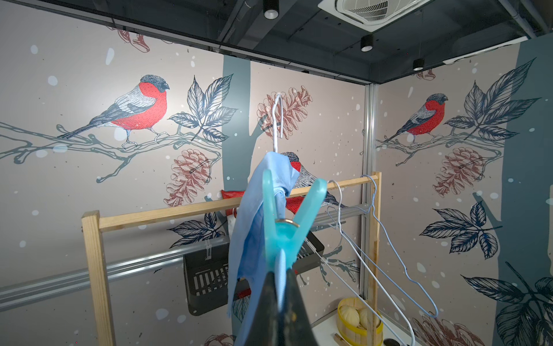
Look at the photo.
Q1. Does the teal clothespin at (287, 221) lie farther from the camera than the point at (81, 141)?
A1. No.

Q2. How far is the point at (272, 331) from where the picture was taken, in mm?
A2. 62 mm.

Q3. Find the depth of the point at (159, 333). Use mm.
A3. 554 mm.

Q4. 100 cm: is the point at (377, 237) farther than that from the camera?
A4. No.

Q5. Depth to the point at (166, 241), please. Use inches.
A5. 21.4 in.

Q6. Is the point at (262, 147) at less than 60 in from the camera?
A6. Yes.

